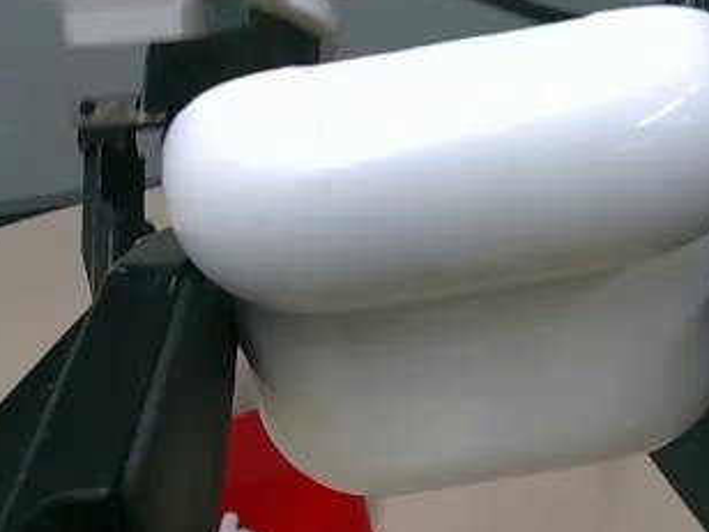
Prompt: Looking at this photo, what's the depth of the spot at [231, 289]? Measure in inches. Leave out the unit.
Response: 3

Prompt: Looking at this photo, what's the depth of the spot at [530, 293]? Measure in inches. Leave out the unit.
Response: 3

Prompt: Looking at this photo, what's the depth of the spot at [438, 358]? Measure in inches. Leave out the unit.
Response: 3

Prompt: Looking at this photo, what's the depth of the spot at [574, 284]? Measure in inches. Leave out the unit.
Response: 3

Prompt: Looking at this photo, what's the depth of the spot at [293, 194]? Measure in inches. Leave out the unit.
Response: 3

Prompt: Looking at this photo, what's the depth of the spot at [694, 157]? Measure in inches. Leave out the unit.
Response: 3

